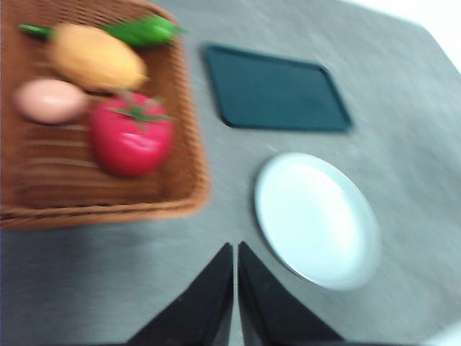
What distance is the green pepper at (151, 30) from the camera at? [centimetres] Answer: 38.7 centimetres
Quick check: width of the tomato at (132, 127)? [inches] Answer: 3.0 inches
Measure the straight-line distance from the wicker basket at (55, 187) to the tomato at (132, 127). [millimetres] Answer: 97 millimetres
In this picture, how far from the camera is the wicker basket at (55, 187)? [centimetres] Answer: 31.4 centimetres
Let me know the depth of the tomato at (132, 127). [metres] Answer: 0.297 metres
